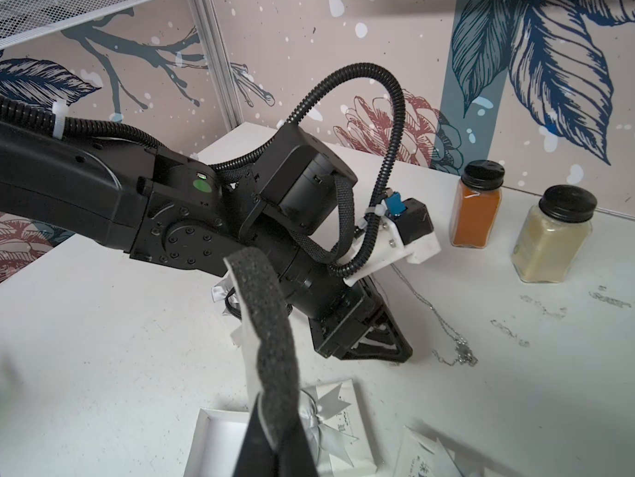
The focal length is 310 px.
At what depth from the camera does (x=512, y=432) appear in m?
0.312

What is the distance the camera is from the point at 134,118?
2.173 feet

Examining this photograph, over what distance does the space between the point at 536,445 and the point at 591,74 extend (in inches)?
16.34

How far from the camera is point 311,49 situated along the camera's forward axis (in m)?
0.629

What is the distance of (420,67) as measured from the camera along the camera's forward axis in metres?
0.543

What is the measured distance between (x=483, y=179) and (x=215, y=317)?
1.219 ft

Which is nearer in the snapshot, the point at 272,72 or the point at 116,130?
the point at 116,130

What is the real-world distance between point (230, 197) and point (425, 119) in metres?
0.458

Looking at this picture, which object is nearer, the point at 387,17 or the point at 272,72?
the point at 387,17

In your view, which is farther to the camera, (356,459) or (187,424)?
(187,424)

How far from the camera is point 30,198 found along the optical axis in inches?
6.30

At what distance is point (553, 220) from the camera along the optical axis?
1.176 ft

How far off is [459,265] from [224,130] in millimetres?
710

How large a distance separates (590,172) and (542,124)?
0.299 feet

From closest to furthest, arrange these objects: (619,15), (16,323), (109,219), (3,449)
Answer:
1. (109,219)
2. (3,449)
3. (619,15)
4. (16,323)

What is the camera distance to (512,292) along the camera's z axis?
0.410 metres

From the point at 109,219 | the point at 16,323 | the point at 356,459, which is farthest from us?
the point at 16,323

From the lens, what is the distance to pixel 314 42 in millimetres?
619

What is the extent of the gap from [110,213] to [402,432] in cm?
28.4

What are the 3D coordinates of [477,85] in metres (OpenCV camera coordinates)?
(0.241, -0.221, 0.514)

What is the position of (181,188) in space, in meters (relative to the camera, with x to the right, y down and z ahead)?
(-0.095, -0.033, 0.203)

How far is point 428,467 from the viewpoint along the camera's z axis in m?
0.265

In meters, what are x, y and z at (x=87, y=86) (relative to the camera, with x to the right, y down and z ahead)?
(-0.471, -0.291, 0.567)
